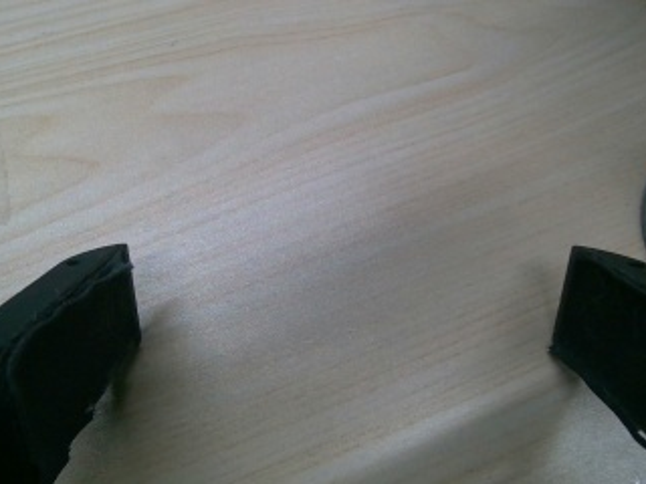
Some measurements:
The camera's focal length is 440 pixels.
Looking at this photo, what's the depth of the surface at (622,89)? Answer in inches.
6.2 in

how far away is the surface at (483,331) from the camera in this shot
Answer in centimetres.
11.5 cm

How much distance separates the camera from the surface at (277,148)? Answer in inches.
5.5 in

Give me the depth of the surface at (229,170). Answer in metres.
0.134 m

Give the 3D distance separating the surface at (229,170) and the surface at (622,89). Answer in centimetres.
14.0 cm

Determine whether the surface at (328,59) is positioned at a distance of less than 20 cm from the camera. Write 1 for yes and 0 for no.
1

